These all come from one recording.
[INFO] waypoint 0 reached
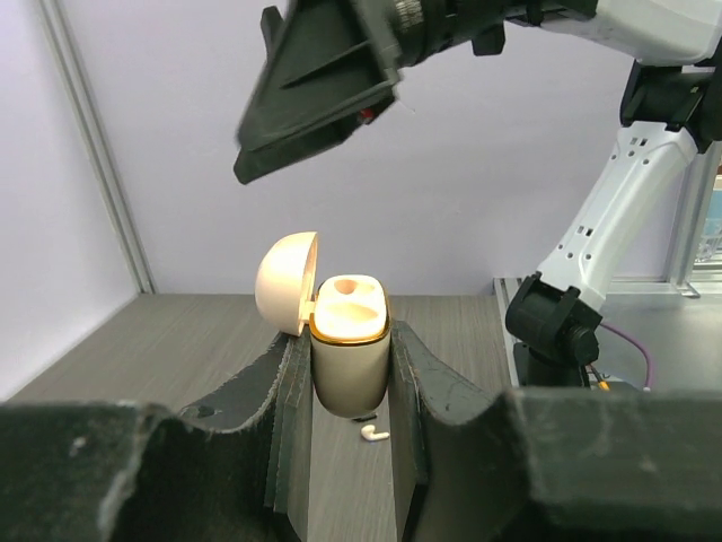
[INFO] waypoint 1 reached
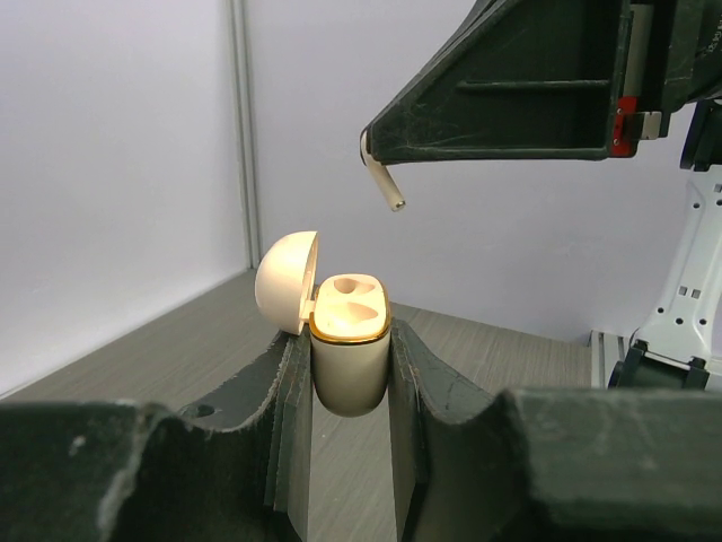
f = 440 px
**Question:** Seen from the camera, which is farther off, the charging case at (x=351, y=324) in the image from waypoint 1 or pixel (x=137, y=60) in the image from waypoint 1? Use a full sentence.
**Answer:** Between pixel (x=137, y=60) in the image from waypoint 1 and the charging case at (x=351, y=324) in the image from waypoint 1, the one that lies farther from the camera is pixel (x=137, y=60) in the image from waypoint 1.

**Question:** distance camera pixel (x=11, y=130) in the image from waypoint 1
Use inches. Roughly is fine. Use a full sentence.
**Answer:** Pixel (x=11, y=130) in the image from waypoint 1 appears at a camera distance of 23 inches.

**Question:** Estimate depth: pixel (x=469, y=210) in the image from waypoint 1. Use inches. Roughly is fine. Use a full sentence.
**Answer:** Measured from the camera, pixel (x=469, y=210) in the image from waypoint 1 is 31 inches away.

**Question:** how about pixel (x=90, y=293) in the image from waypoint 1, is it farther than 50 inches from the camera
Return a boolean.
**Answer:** false

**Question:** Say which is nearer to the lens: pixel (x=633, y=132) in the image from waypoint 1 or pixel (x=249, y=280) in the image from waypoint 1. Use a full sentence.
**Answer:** Of pixel (x=249, y=280) in the image from waypoint 1 and pixel (x=633, y=132) in the image from waypoint 1, the one nearer the lens is pixel (x=633, y=132) in the image from waypoint 1.

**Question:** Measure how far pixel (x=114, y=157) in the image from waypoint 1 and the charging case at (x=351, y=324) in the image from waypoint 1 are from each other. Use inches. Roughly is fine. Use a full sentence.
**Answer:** The estimated distance from the charging case at (x=351, y=324) in the image from waypoint 1 to pixel (x=114, y=157) in the image from waypoint 1 is 30 inches.

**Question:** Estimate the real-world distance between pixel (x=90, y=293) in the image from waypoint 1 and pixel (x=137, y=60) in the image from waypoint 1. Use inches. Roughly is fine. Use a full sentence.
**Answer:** A straight line from pixel (x=90, y=293) in the image from waypoint 1 to pixel (x=137, y=60) in the image from waypoint 1 would be 16 inches long.

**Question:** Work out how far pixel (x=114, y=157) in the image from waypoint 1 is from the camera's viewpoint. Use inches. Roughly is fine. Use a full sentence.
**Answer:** Pixel (x=114, y=157) in the image from waypoint 1 has a depth from the camera of 29 inches.

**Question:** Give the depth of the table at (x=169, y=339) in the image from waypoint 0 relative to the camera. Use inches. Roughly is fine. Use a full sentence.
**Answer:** The distance from the camera to the table at (x=169, y=339) in the image from waypoint 0 is 31 inches.

